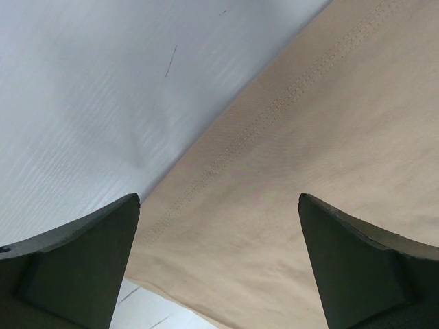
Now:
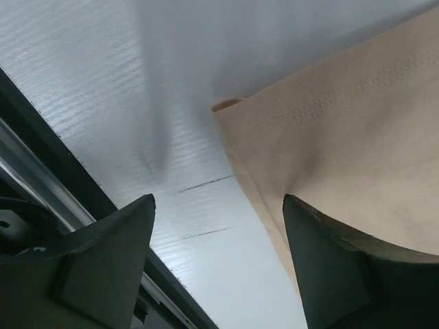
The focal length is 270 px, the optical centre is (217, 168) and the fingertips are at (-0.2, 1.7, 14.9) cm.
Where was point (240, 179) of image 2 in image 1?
[145, 286]
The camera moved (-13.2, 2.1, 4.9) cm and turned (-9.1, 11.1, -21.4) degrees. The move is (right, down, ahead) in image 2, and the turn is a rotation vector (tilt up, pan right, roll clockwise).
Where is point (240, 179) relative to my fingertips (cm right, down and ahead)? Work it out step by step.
Same point in image 1: (145, 286)
Lens distortion: small
With the camera's turn undone = (145, 286) rotated by (9.1, -11.1, 21.4) degrees = (58, 202)
Shift in x = 58 − 240 = -182 px
Pixels from centre = 58 − 217 = -159 px
Depth = (focal length × move right − pixels from centre × move ahead) ÷ shift = (270 × (-13.2) − (-159) × 4.9) ÷ (-182) = (-3564 − (-779.1)) ÷ (-182) = -2784.9 ÷ (-182) = 15.3 cm
Right of the camera = (x − centre x) × depth ÷ focal length = (240 − 217) × 15.3 ÷ 270 = 1.3 cm
Down from the camera = (y − centre y) × depth ÷ focal length = (179 − 168) × 15.3 ÷ 270 = 0.6 cm
Offset = (right, down, depth) − fingertips = (1.3, 0.6, 15.3) − (-0.2, 1.7, 14.9) = (1.5, -1.1, 0.4) cm
Between the fingers? maybe
